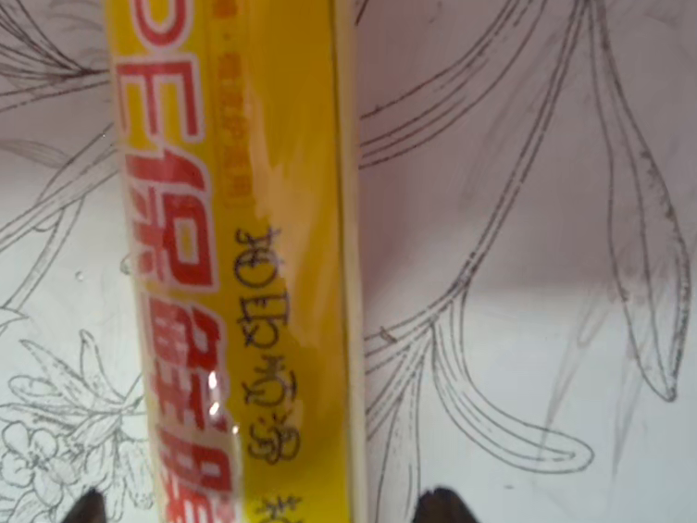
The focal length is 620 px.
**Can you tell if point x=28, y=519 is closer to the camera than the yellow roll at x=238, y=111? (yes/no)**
no

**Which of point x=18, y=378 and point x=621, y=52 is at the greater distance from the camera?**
Point x=18, y=378 is deeper.

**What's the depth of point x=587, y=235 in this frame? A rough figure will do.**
It's 5 inches away.

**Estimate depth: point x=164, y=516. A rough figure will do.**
Looks like 4 inches.

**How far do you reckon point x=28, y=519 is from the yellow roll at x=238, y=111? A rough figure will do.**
roughly 5 inches

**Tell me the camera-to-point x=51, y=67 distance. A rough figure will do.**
Its depth is about 5 inches.

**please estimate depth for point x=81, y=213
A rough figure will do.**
I'd say 5 inches.

